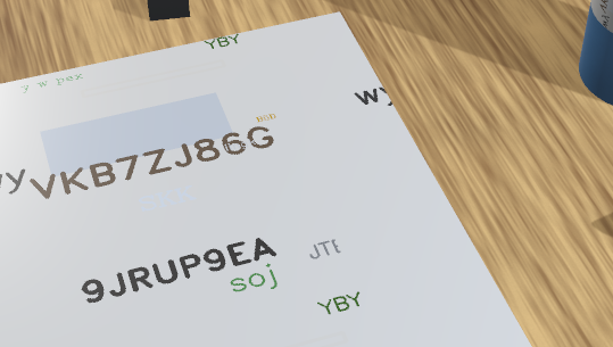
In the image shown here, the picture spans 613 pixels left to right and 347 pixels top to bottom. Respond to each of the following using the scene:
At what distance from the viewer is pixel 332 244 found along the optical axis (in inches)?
20.62

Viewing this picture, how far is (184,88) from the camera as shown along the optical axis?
0.599 meters

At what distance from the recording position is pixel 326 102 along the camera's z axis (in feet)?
1.934

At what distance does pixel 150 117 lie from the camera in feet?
1.915

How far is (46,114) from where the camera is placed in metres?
0.586

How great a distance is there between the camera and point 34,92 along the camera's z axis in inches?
23.54
